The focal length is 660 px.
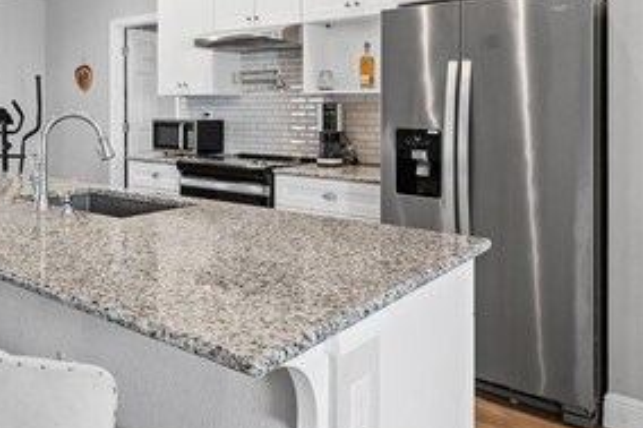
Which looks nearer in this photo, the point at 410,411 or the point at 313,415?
the point at 313,415

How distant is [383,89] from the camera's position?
3.26 m

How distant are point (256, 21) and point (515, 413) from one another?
266 cm

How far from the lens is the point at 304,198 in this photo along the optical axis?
3.87 m

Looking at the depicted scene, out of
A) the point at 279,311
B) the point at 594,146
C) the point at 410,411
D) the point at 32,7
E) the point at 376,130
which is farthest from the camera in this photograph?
the point at 32,7

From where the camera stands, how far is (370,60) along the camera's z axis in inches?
158

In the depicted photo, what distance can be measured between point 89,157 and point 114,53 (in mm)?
1035

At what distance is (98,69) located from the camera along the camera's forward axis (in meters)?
5.68

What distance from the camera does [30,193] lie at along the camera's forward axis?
2519 millimetres

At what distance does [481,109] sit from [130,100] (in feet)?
11.7

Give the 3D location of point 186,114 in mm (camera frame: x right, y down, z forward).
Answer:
(-1137, -836, 5346)

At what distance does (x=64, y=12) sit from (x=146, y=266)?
5.36m

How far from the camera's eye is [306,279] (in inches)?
54.6

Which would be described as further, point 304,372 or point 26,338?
point 26,338

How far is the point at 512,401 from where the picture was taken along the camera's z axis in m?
3.16

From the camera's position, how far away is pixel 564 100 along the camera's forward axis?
2.80 m

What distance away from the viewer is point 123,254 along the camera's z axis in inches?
61.3

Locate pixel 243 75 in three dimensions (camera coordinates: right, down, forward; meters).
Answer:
(-0.60, -1.05, 4.87)

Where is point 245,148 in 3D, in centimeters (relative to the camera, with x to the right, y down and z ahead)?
(-59, -51, 498)

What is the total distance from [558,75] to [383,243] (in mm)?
1464

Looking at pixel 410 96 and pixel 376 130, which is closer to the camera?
pixel 410 96

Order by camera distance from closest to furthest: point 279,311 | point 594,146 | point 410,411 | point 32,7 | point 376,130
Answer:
1. point 279,311
2. point 410,411
3. point 594,146
4. point 376,130
5. point 32,7

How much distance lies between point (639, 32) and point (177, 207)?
193cm
